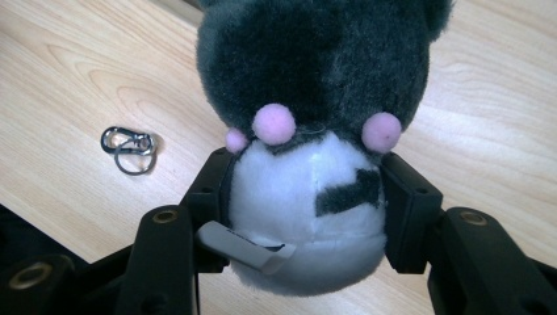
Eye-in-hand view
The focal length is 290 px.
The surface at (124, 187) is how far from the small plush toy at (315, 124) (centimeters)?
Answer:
22.3
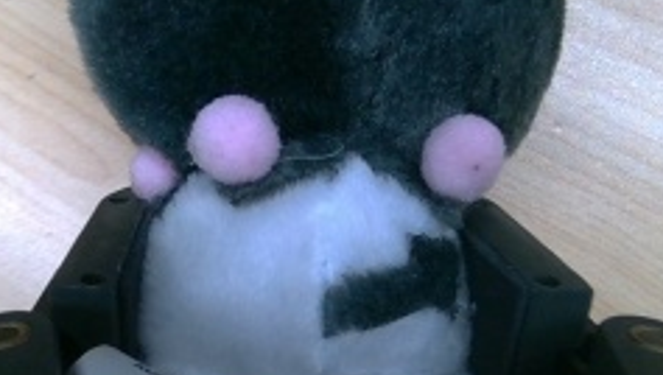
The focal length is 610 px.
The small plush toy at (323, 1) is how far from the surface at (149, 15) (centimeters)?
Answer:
1.8
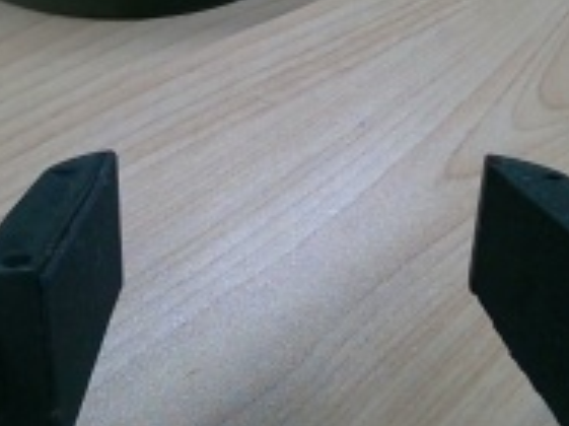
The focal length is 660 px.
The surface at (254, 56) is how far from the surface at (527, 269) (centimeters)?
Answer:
13.0
